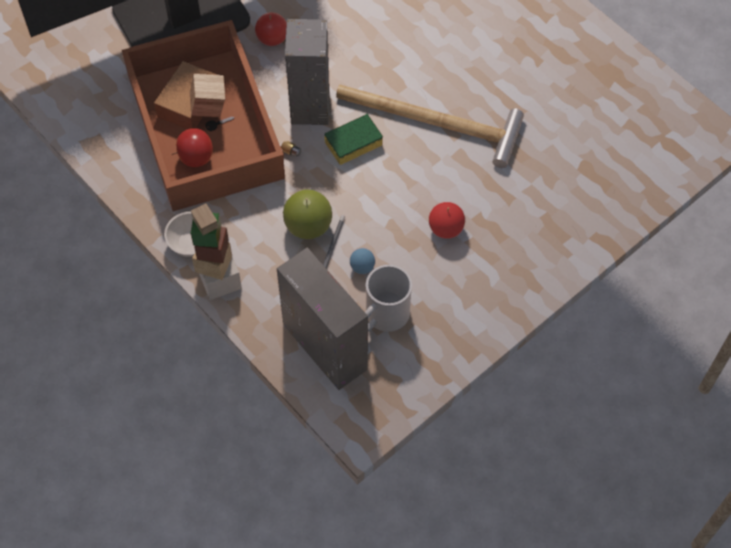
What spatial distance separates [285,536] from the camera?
113.54 inches

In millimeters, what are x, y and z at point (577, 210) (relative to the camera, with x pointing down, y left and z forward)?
(-107, -357, 2205)

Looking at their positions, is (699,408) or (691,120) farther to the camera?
(699,408)

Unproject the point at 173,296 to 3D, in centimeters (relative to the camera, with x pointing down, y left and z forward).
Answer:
(5.4, 46.6, 316.7)

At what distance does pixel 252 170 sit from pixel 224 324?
26.8cm

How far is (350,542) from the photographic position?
287.8cm

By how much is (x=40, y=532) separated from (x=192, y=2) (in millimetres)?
1260

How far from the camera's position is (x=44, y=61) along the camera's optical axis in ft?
7.71

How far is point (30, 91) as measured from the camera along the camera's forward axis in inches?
91.26

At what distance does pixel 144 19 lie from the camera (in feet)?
7.82

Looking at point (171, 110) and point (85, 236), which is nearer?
point (171, 110)

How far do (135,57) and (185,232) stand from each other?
34.3 cm

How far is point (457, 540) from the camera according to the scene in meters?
2.88

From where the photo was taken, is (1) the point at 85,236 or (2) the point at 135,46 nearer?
(2) the point at 135,46

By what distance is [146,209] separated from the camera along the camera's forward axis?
220.3 cm

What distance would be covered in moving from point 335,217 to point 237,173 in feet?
0.59

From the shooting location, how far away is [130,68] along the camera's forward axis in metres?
2.25
